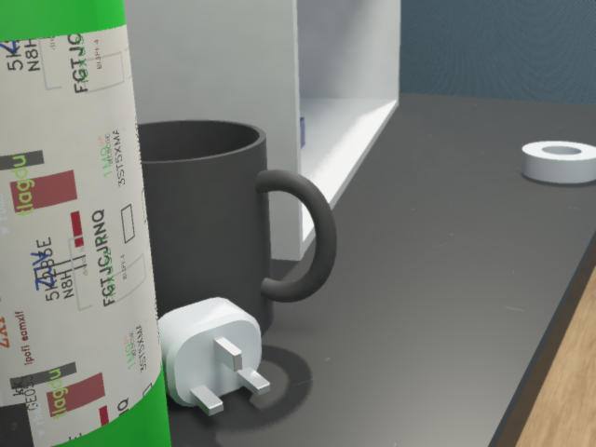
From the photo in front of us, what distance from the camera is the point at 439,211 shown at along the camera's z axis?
513 mm

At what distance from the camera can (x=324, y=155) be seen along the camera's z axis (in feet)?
2.100

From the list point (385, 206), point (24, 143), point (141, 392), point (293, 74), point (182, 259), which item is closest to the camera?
point (24, 143)

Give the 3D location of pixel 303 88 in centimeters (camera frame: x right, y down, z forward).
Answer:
(0.7, -17.2, 91.2)

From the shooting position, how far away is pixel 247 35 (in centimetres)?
39.6

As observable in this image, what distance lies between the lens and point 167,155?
37.9 cm

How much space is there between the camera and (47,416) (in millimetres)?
205

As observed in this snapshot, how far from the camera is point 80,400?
209 mm

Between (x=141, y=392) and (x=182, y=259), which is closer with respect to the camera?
(x=141, y=392)

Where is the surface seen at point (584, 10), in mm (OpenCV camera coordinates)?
(1459, -1084, 3628)

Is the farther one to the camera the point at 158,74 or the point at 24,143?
the point at 158,74

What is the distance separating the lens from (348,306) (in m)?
0.375

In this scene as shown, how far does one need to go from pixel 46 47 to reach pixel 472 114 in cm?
71.1

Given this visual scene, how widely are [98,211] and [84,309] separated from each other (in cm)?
2.8

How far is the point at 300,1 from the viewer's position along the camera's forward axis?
0.875 meters

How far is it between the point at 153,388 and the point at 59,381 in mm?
41

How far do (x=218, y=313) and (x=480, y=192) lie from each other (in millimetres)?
319

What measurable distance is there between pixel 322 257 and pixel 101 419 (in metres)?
0.136

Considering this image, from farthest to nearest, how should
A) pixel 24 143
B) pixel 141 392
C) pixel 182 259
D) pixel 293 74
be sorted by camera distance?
pixel 293 74 > pixel 182 259 > pixel 141 392 > pixel 24 143

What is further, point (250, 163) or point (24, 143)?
point (250, 163)

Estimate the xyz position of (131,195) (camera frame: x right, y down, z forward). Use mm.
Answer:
(-50, -9, 215)

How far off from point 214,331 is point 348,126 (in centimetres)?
49.4

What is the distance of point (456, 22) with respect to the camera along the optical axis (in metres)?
4.187
